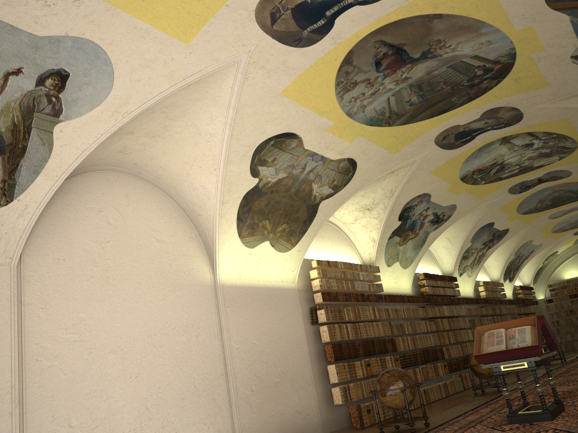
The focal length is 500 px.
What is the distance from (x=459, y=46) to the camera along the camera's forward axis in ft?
33.5

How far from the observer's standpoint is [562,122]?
14.5 metres

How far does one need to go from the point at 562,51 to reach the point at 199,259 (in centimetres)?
907

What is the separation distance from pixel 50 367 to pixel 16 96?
445cm

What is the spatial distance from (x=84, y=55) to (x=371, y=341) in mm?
11669

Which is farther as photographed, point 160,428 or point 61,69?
point 160,428

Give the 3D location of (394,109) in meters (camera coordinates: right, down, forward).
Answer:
(2.61, -2.88, 12.32)

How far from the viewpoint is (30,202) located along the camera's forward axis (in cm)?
849

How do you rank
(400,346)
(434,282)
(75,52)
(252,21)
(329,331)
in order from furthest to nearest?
(434,282), (400,346), (329,331), (252,21), (75,52)

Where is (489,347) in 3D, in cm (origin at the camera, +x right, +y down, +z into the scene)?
(403, 244, 1005)

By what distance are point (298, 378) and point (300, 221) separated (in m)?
4.24

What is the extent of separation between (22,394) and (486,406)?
10960mm

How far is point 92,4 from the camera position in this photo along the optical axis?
23.5 ft

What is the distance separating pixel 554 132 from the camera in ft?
50.3

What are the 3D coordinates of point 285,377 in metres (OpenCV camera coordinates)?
(-0.08, 3.91, 12.93)

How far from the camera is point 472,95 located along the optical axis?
1240 centimetres

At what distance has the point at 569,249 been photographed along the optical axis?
36898mm

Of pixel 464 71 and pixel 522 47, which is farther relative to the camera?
pixel 464 71

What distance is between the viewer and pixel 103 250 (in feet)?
32.7

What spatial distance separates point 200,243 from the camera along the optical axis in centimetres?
1215

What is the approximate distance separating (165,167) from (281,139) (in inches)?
107

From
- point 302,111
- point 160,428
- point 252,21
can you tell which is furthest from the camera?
point 302,111
